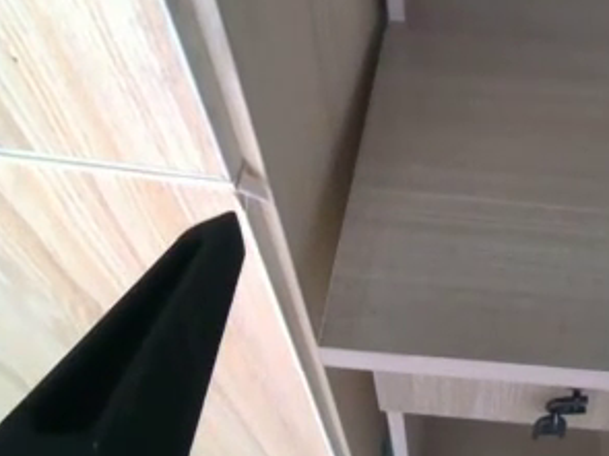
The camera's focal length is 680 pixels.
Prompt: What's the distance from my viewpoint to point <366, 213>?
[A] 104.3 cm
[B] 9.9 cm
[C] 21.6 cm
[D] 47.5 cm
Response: D

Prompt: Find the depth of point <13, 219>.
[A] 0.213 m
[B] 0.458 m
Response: B

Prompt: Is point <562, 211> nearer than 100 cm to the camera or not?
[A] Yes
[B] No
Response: A

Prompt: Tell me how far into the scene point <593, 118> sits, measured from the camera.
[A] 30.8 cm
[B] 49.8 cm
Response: B

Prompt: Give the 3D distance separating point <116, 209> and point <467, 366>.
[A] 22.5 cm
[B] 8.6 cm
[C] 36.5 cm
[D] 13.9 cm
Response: A

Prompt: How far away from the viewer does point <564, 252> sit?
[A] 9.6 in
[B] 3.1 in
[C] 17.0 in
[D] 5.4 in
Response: C

